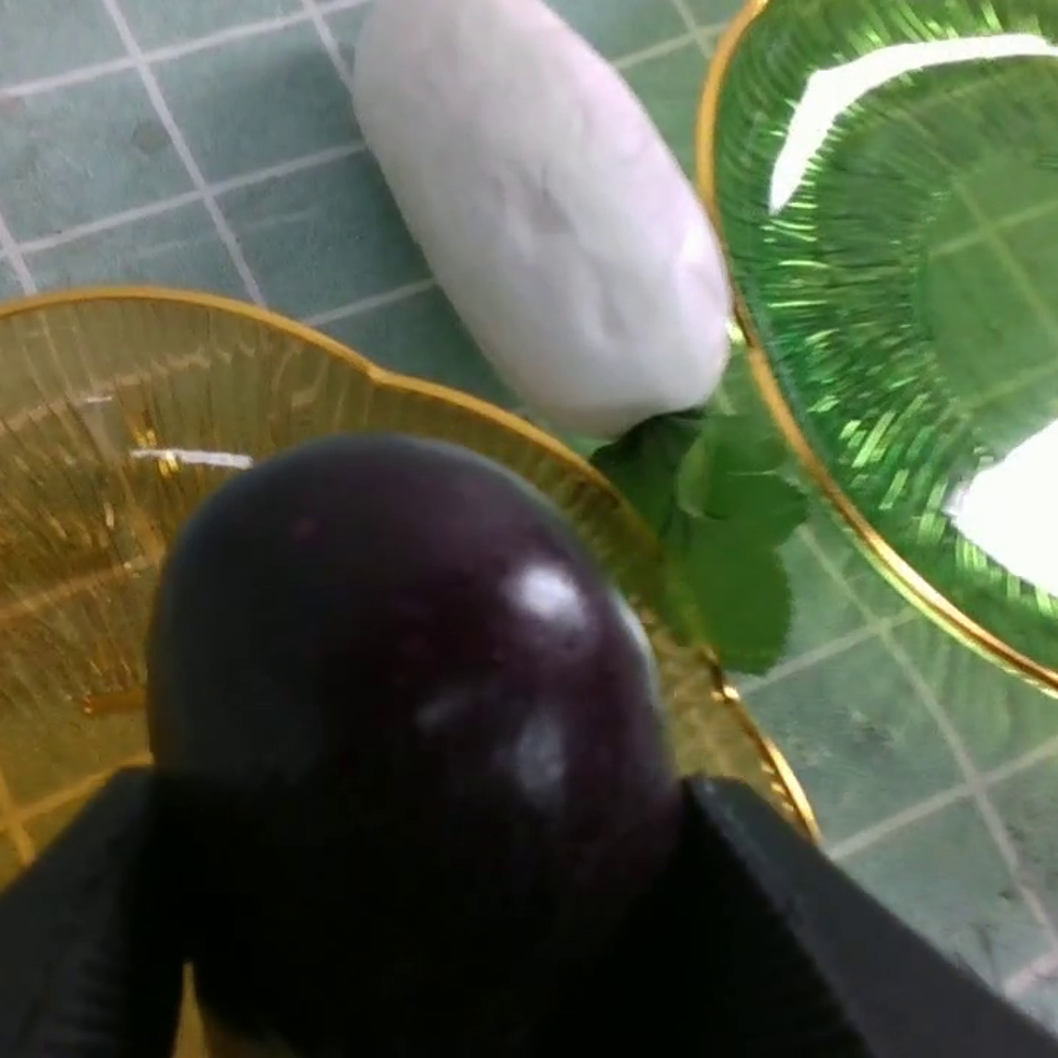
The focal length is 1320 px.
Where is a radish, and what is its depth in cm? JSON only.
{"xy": [553, 215], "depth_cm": 27.0}
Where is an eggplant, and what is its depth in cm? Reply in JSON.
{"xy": [416, 766], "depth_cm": 9.2}
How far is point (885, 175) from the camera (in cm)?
35.6
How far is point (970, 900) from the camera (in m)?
0.29
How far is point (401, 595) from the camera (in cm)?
9.4
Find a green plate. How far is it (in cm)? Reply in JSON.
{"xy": [1017, 178], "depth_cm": 36.9}
